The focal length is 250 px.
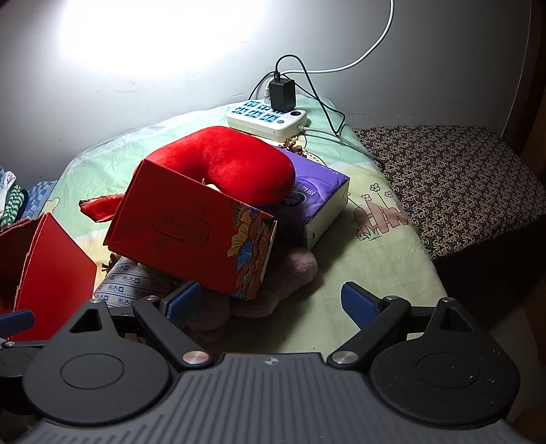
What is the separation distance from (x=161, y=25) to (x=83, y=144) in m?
0.41

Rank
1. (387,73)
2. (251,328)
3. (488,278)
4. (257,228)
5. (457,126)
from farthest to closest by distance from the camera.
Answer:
(457,126), (387,73), (488,278), (251,328), (257,228)

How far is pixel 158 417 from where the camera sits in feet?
0.11

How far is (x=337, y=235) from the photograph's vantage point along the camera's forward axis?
322 millimetres

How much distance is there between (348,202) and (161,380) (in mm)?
336

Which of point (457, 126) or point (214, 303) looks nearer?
point (214, 303)

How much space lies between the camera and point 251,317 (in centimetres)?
24.3

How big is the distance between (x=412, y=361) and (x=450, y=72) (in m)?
0.91

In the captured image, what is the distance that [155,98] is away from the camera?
539 mm

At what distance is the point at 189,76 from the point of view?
1.705ft

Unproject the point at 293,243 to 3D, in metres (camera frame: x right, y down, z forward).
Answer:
(0.024, 0.024, 0.293)

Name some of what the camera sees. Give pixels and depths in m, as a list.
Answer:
- red neck pillow [232, 164]: 0.253 m
- red gift box [191, 232]: 0.195 m
- white power strip [268, 118]: 0.473 m
- plush toy [293, 273]: 0.259 m
- purple tissue pack [320, 202]: 0.275 m

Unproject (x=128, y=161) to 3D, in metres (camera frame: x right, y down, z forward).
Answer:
(-0.328, -0.138, 0.500)

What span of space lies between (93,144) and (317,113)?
0.62 meters

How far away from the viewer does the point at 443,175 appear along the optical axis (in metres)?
0.56

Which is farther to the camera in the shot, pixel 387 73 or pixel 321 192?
pixel 387 73

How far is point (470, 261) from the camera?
0.45 meters

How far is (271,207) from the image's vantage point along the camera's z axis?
288mm
